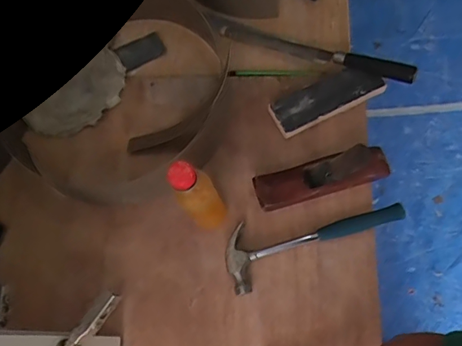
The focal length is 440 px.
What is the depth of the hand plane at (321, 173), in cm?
63.3
